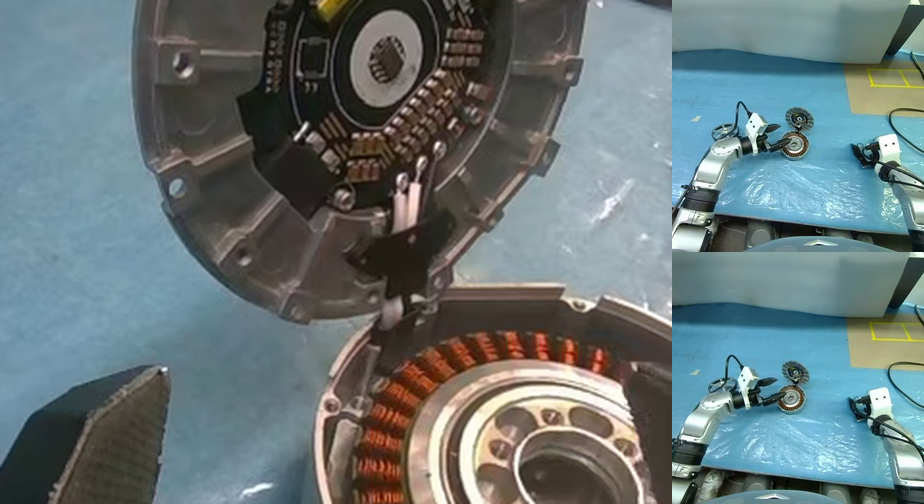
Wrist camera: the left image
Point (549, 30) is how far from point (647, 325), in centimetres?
6.3cm
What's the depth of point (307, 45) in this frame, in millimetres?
121mm
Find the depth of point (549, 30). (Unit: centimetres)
14.6cm
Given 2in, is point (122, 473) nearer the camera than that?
Nope
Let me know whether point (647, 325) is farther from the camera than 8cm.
Yep
